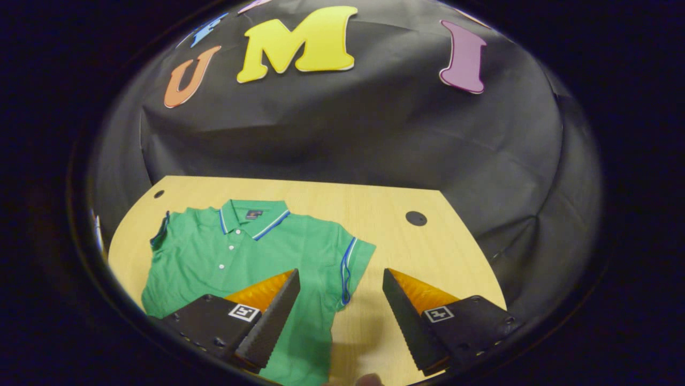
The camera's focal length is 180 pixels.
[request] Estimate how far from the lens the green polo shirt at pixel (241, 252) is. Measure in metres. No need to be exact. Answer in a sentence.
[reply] The camera is separated from the green polo shirt at pixel (241, 252) by 0.25 metres.
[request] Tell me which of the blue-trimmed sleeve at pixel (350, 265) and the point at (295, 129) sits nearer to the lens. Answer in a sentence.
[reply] Depth-wise, of the blue-trimmed sleeve at pixel (350, 265) and the point at (295, 129), the nearer is the blue-trimmed sleeve at pixel (350, 265).
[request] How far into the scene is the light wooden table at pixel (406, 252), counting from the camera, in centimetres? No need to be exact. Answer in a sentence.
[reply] The camera is separated from the light wooden table at pixel (406, 252) by 28 centimetres.
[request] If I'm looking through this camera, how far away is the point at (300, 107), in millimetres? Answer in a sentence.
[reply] Seen from the camera, the point at (300, 107) lies at a depth of 361 millimetres.
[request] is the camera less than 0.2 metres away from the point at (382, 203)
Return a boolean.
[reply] False
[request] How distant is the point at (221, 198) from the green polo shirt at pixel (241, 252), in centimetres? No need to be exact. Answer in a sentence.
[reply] From the green polo shirt at pixel (241, 252) to the point at (221, 198) it is 21 centimetres.
